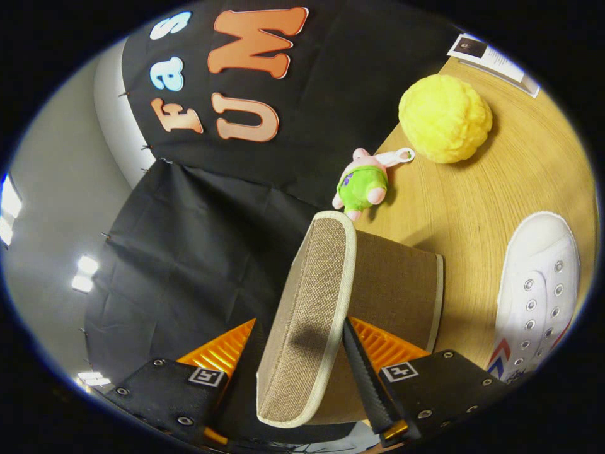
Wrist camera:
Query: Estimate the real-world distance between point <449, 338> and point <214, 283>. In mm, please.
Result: 971
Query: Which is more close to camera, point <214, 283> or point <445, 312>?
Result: point <445, 312>
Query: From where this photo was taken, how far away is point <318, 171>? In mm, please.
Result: 997
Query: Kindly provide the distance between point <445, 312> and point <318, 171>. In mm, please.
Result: 922
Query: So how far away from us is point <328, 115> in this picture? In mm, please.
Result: 647
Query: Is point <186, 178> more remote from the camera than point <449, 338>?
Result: yes
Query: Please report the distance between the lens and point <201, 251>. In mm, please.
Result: 974
